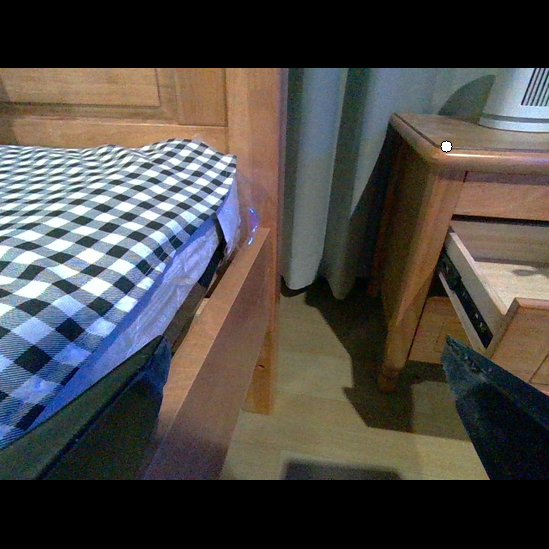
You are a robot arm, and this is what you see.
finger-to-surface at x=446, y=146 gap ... 44.3 cm
